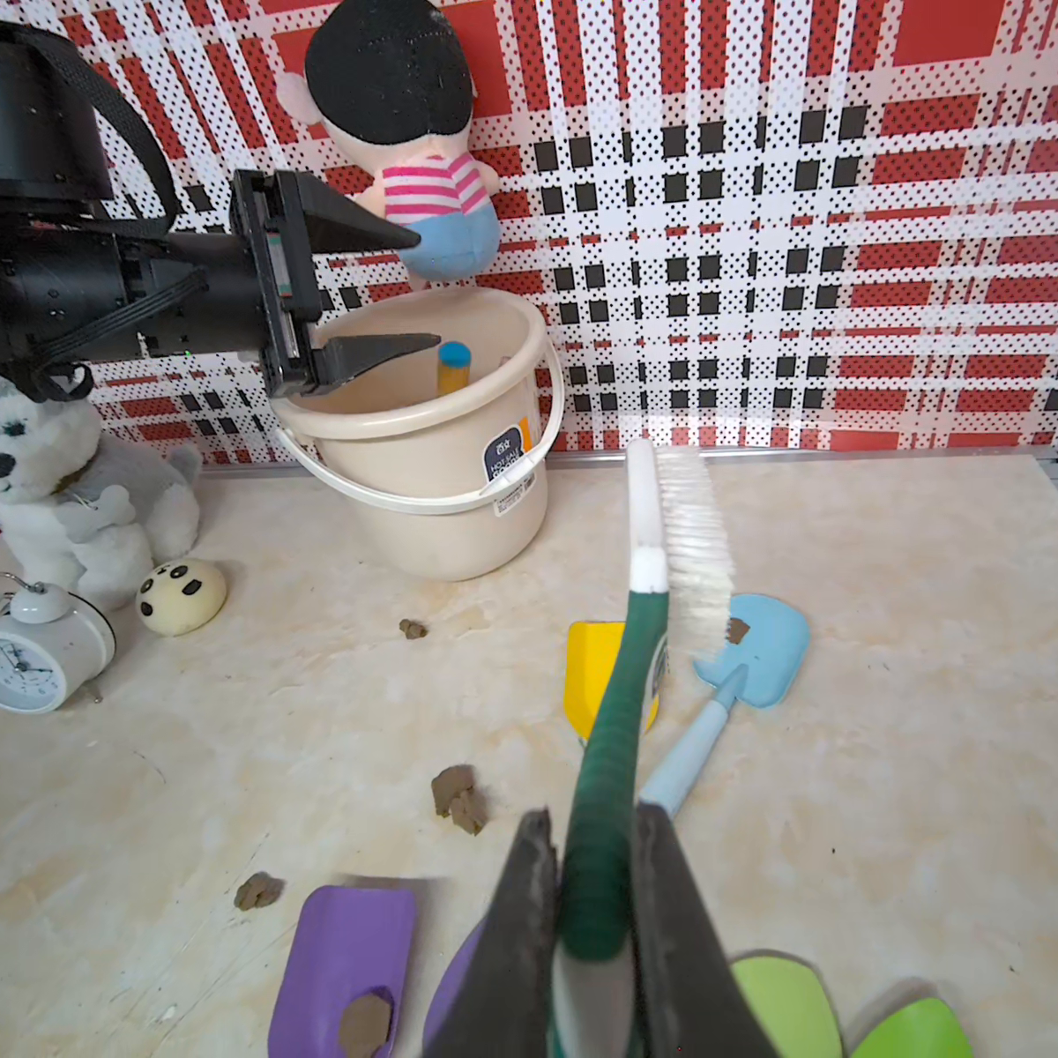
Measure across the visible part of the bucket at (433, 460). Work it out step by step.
Actual span: about 25.0 cm
Opposite edges: (386, 299), (475, 576)
Span in pixels = sqrt((475 - 386)^2 + (576 - 299)^2) = 291 px
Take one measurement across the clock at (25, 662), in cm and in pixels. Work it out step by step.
Actual span: about 10.1 cm
Opposite edges: (14, 711), (44, 585)
Span in pixels = sqrt((44 - 14)^2 + (711 - 585)^2) = 130 px
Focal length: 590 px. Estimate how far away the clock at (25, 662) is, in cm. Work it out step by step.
Depth = focal length * actual span / span in pixels = 590 * 10.1 / 130 = 45.8 cm
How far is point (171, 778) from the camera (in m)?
0.428
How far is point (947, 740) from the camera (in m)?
0.382
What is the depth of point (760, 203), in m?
0.519
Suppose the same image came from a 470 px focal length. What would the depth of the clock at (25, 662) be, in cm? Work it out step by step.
Depth = focal length * actual span / span in pixels = 470 * 10.1 / 130 = 36.5 cm
